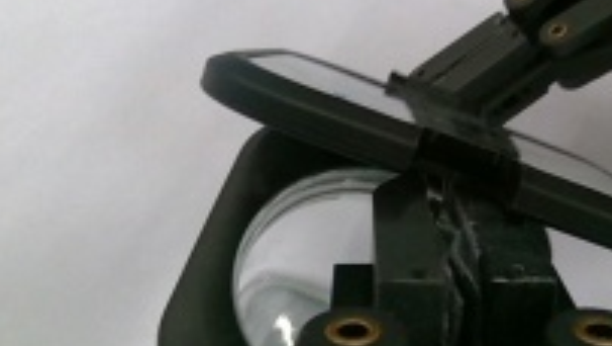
Measure how far pixel (x=59, y=159) and the black-rimmed lid seen at (x=440, y=141) are from each other. Give it in cm. 16 cm
dist pixel (x=28, y=4) to pixel (x=316, y=34), in cm? 11 cm
Tell me the distance from the viewpoint to pixel (x=28, y=4). Give it in cm. 27 cm
What distance is pixel (x=316, y=34) from the camera at, in cm? 28 cm
Find the real distance, not the image one, between pixel (x=280, y=180) and pixel (x=392, y=277). Give it in cm. 6 cm
